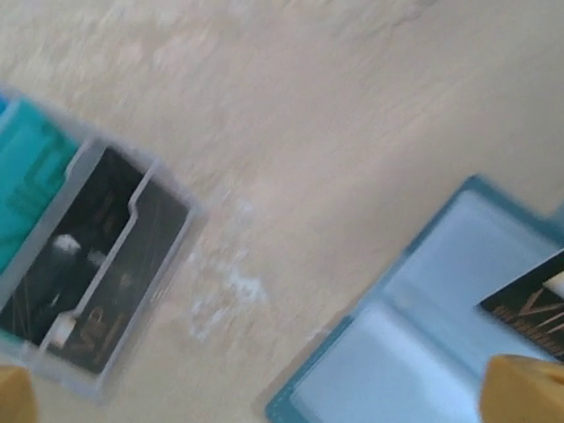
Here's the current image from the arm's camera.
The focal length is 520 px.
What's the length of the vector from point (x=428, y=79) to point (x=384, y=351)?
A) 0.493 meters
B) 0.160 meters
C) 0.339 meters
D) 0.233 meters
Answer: B
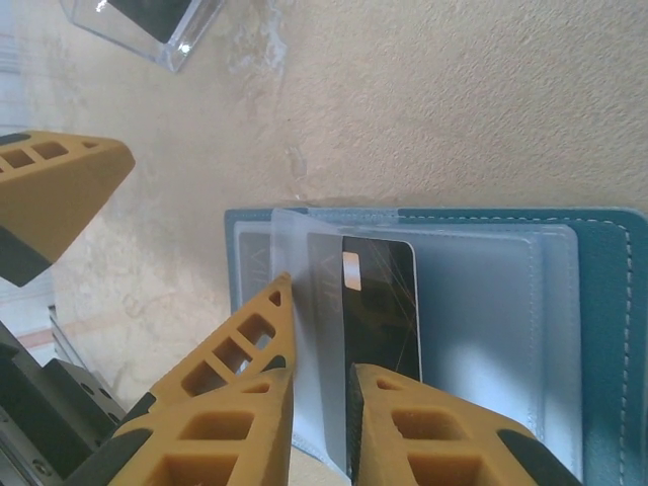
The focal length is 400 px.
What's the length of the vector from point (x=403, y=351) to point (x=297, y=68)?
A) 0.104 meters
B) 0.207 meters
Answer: A
